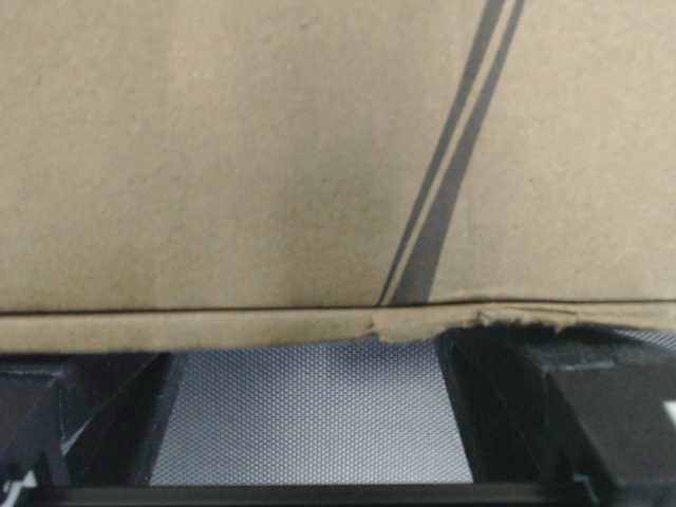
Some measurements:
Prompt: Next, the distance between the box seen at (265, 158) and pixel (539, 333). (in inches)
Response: about 1.9 inches

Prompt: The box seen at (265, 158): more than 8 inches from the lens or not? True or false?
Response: false

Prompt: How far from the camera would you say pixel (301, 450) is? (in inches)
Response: about 6.7 inches

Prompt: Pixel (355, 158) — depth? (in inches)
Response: about 3.8 inches

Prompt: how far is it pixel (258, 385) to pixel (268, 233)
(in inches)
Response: about 3.0 inches

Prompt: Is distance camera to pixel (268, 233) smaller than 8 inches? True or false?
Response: true

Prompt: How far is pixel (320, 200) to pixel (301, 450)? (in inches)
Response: about 3.7 inches

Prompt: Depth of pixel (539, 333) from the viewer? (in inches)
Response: about 4.0 inches

